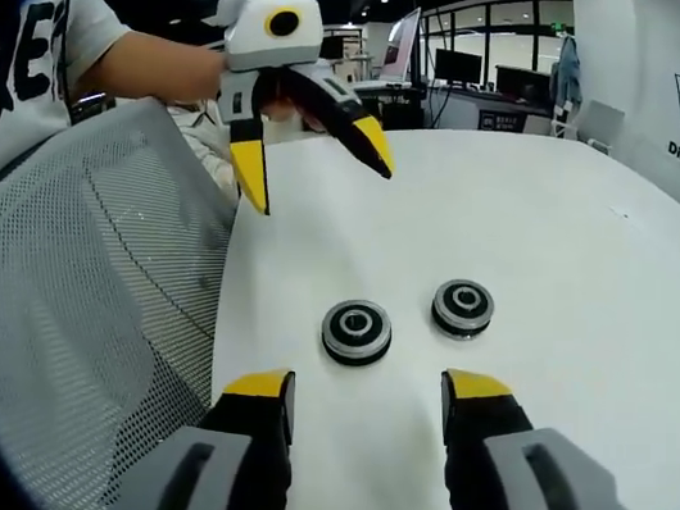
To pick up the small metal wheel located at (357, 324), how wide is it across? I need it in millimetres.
40 millimetres
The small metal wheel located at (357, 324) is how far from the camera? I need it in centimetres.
Estimated at 15.6 centimetres.
